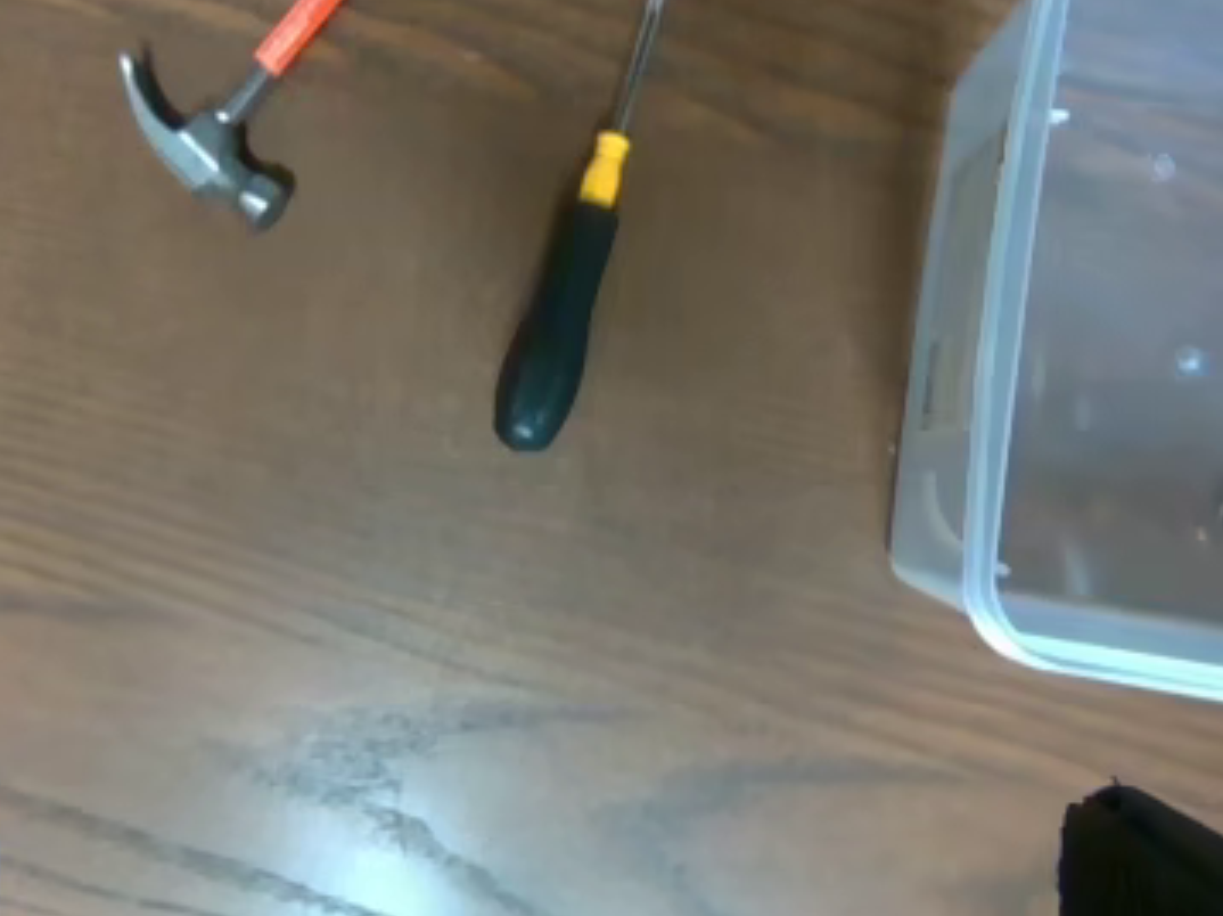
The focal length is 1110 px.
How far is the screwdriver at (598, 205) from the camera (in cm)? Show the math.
Real size ≈ 14.8 cm
Opposite edges: (517, 450), (665, 6)
Size in the image = √((665 − 517)² + (450 − 6)²) = 468 px
Distance from the camera = focal length × real size / size in the image = 1110 × 14.8 / 468 = 35.1 cm
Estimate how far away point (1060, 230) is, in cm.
34.4
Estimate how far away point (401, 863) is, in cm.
33.7
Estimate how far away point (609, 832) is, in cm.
33.7
